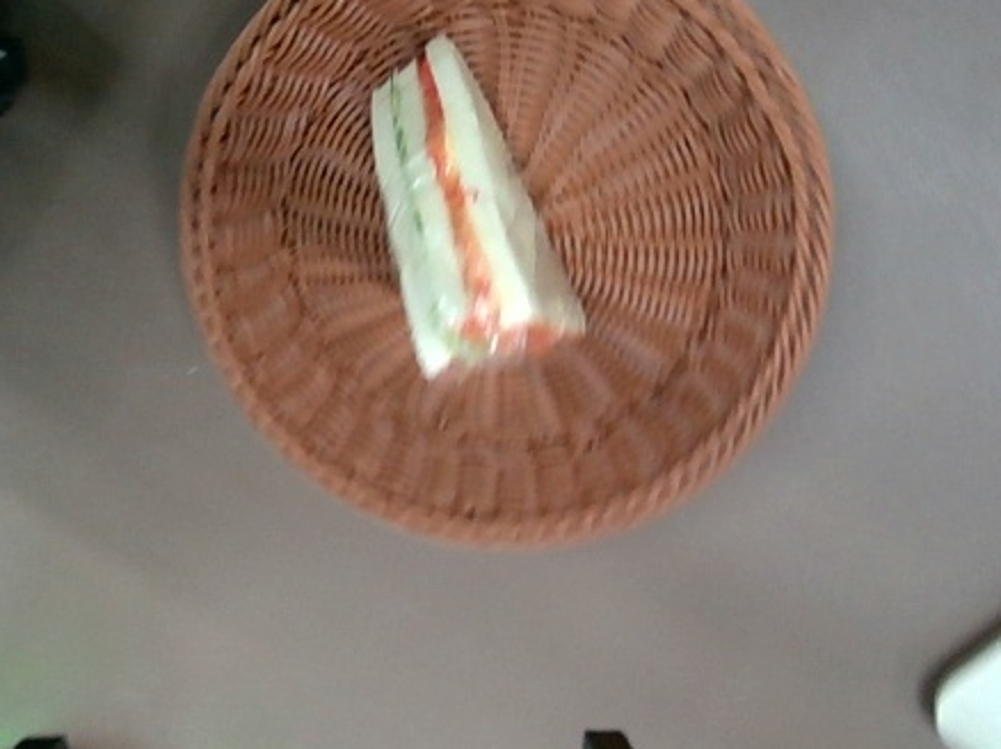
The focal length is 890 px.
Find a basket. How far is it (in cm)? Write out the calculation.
Location: (718, 122)
Edge pixels: (181, 221), (830, 221)
Size in the image = 830 - 181 = 649 px
True size ≈ 29.1 cm
Distance = focal length · true size / size in the image = 890 · 29.1 / 649 = 39.9 cm
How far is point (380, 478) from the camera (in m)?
0.469
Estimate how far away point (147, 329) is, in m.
0.499
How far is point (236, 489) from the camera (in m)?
0.533
